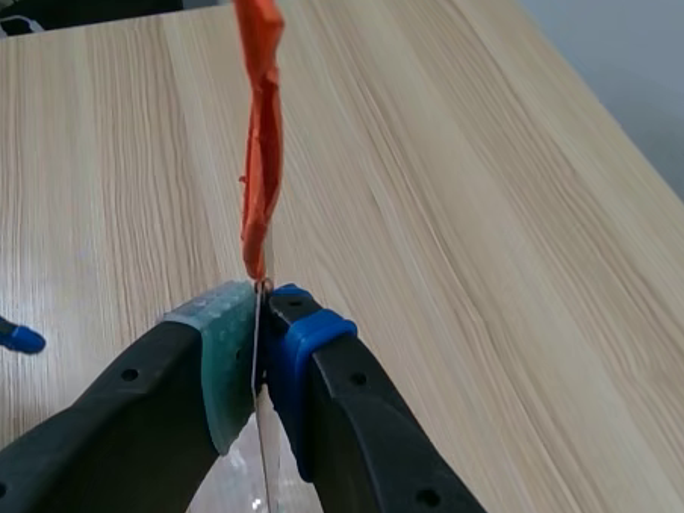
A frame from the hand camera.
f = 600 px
1. depth from camera for the spot at (9,329)
Use metres.
around 0.306 m
2. In terms of distance to the camera, which is greater: the spot at (354,503) or the spot at (624,285)?
the spot at (624,285)
3. The spot at (94,220): more than 1 m from the lens or not? Write 1 for yes and 0 for no.
0
4. From where the camera stands, is the spot at (522,512) or the spot at (433,34) closer?
the spot at (522,512)
5. How far back from the lens is the spot at (566,229)? Use metres.
around 0.493 m
